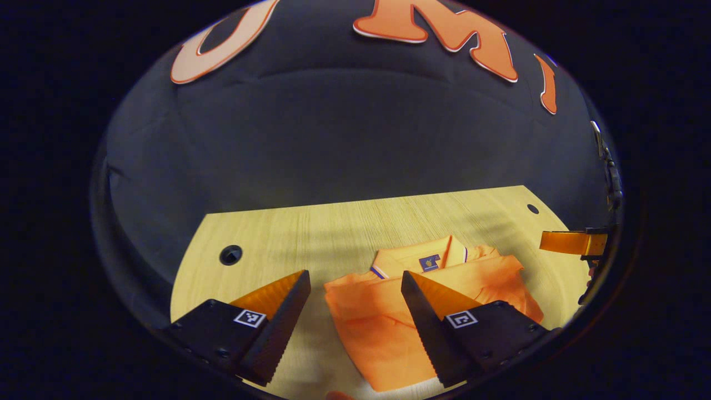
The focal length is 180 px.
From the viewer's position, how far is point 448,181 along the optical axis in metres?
0.395

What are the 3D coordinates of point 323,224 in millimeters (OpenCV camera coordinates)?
(-62, 47, 346)

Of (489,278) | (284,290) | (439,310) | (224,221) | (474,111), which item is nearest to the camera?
(439,310)

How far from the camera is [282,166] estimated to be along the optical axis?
30.6 cm

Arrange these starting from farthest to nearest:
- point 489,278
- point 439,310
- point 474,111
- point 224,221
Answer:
1. point 224,221
2. point 474,111
3. point 489,278
4. point 439,310

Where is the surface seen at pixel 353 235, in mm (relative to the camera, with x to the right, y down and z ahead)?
(-3, 67, 322)

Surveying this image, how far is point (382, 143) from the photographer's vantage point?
300mm

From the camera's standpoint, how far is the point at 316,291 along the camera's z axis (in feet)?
0.744

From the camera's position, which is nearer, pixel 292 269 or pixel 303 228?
pixel 292 269

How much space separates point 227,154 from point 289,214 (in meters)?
0.198

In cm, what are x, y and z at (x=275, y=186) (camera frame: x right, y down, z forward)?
(-16.4, -3.9, 33.8)

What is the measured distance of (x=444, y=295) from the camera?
98 millimetres

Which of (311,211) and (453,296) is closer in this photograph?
(453,296)

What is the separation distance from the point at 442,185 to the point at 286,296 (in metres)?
0.423

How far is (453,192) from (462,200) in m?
0.041

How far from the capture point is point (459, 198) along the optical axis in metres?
0.415

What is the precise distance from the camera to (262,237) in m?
0.312

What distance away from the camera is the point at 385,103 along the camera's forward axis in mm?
242

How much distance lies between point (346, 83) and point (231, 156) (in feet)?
0.824

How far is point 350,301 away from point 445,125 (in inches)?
14.76

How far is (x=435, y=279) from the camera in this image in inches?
9.01

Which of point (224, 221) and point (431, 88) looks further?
point (224, 221)

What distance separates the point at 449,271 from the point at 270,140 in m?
0.386
